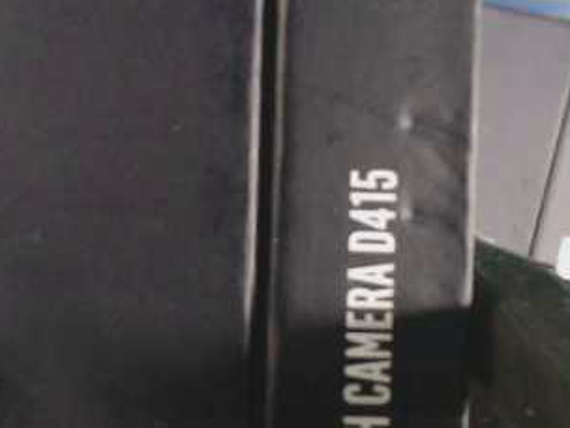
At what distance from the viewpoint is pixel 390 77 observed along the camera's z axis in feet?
0.394

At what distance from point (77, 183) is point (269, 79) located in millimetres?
21

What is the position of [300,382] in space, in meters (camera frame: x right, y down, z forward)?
(0.002, 0.017, 0.122)

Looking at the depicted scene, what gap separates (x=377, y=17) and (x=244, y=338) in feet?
0.112

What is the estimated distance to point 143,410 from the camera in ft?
0.392

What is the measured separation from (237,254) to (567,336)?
1.27 inches

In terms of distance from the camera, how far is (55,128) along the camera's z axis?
0.117 m

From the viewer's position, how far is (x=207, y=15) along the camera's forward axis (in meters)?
0.117

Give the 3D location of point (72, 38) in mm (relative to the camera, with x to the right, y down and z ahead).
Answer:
(-21, -17, 117)

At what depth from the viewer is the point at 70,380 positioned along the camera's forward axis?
0.119 meters

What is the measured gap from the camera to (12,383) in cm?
11.9

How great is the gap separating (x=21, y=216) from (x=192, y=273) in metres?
0.018

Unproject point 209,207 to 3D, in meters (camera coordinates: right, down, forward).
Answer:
(-0.007, -0.001, 0.118)

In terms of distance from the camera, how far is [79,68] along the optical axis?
117 mm

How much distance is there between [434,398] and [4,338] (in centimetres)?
4.3

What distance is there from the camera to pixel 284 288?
12.1cm

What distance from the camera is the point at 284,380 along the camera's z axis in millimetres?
122

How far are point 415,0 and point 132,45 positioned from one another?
0.092ft
